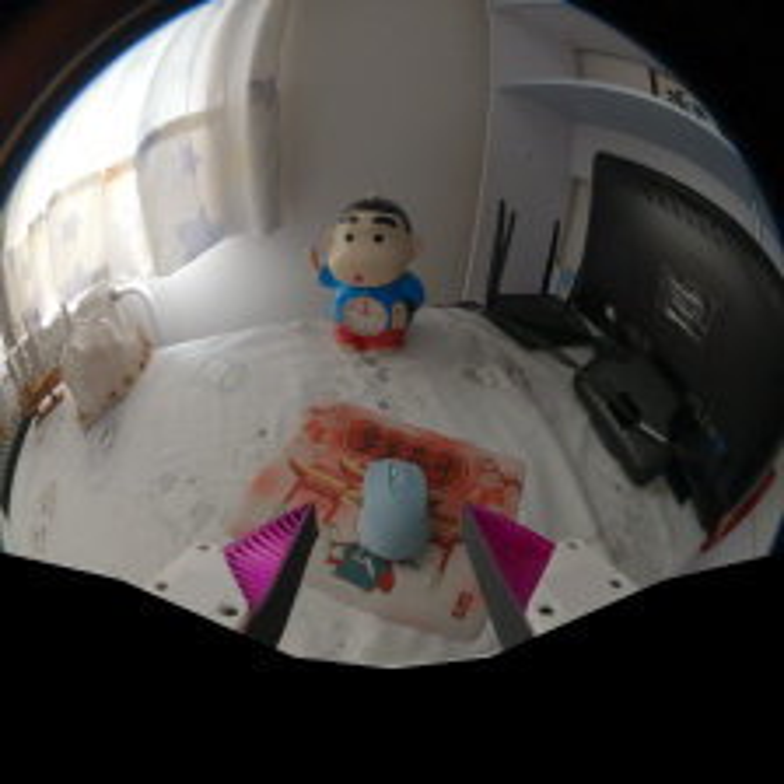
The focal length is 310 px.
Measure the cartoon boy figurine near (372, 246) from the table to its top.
21 cm

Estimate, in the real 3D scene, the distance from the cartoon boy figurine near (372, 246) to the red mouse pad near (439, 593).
36 cm

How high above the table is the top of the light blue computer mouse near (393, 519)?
4 cm

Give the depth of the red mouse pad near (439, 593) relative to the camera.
22 cm

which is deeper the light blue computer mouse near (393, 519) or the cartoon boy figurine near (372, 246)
the cartoon boy figurine

